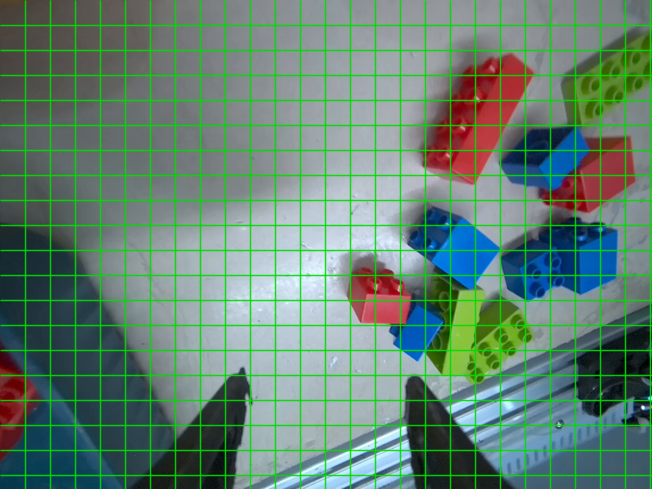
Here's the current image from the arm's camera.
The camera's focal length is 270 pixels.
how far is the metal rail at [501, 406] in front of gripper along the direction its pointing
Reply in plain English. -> For the fingertips to be even with the metal rail at [501, 406], the arm must advance 4.1 inches.
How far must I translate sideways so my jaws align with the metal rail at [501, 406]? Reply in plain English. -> To line the gripper up with the metal rail at [501, 406], it needs to move 6.5 inches right.
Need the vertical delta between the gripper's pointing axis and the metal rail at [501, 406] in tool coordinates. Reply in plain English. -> Relative to where the jaws point in the wrist view, the metal rail at [501, 406] is 6.6 inches down.
